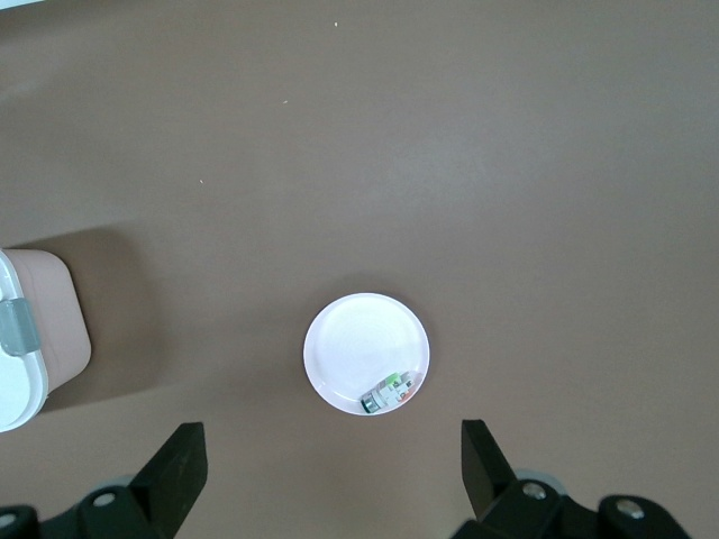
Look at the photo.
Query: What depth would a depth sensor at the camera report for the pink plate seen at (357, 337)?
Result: 64.6 centimeters
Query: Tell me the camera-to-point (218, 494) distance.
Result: 68.1 centimeters
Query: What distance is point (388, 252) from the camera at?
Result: 63.7 centimeters
